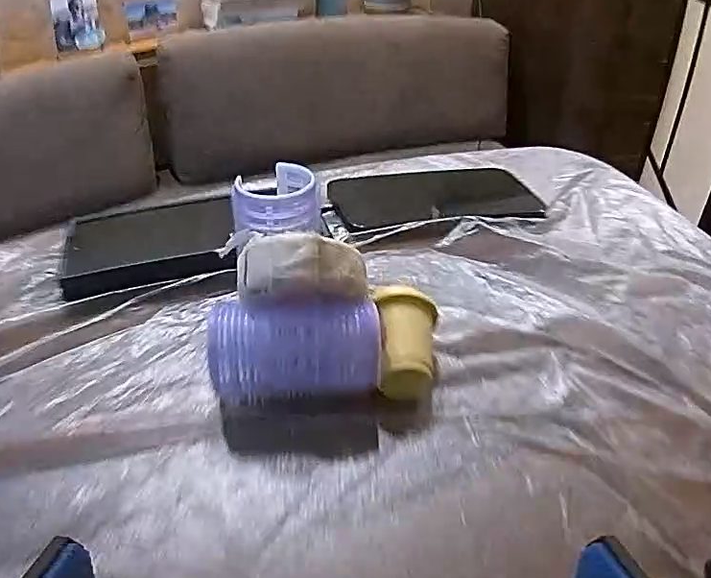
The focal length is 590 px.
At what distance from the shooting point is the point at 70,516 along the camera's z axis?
0.184 m

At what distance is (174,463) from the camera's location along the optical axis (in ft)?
0.679

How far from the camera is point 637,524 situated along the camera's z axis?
0.190 meters

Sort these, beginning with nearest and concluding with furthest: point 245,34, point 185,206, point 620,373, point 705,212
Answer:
point 620,373 → point 185,206 → point 705,212 → point 245,34

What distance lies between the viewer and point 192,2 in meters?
1.378

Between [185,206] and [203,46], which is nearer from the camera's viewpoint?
[185,206]

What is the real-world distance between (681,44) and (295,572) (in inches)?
67.70

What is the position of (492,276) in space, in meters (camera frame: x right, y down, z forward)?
(0.074, -0.008, 0.313)

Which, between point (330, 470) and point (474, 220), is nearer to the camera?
point (330, 470)

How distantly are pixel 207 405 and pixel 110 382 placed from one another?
48 millimetres

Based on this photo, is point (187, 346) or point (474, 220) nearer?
point (187, 346)

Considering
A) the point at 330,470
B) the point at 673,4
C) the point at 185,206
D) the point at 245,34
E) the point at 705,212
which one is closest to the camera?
the point at 330,470

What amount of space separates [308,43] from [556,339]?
1.189 metres

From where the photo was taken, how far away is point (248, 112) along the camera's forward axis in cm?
129.6

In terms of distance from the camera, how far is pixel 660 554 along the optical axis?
179 millimetres

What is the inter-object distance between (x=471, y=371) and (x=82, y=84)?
115.2 centimetres

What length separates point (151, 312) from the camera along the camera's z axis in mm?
279

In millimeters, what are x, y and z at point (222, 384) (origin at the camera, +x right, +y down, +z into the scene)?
(-52, 37, 223)

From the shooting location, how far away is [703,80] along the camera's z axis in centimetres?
123.0

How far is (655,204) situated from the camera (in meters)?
0.412

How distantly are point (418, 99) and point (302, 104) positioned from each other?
0.314 m

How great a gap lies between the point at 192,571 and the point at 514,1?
1.768m

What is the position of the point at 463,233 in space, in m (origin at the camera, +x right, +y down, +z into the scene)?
(0.064, -0.034, 0.347)
